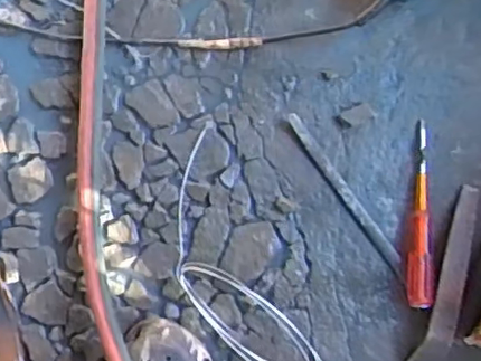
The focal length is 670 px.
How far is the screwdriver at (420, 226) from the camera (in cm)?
72.0
